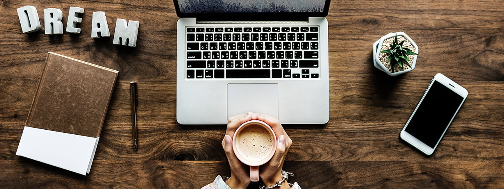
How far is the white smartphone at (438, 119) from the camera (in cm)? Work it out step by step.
Opposite edges: (453, 81), (413, 147)
Actual size across the view ~ 21.6 cm
Size in pixels = sqrt((453 - 413)**2 + (147 - 81)**2) = 77 px
Focal length ~ 310 px
Depth = focal length * actual size / size in pixels = 310 * 21.6 / 77 = 87.0 cm
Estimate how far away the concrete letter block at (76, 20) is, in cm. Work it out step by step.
Opposite edges: (77, 6), (72, 33)
Actual size across the view ~ 7.7 cm
Size in pixels = sqrt((77 - 72)**2 + (33 - 6)**2) = 27 px
Depth = focal length * actual size / size in pixels = 310 * 7.7 / 27 = 88.4 cm
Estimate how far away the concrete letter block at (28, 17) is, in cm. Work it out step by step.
Opposite edges: (25, 5), (32, 32)
Actual size across the view ~ 7.8 cm
Size in pixels = sqrt((32 - 25)**2 + (32 - 5)**2) = 28 px
Depth = focal length * actual size / size in pixels = 310 * 7.8 / 28 = 86.4 cm
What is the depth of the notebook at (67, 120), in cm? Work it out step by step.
Opposite edges: (82, 61), (51, 165)
Actual size across the view ~ 31.0 cm
Size in pixels = sqrt((82 - 51)**2 + (165 - 61)**2) = 109 px
Depth = focal length * actual size / size in pixels = 310 * 31.0 / 109 = 88.2 cm
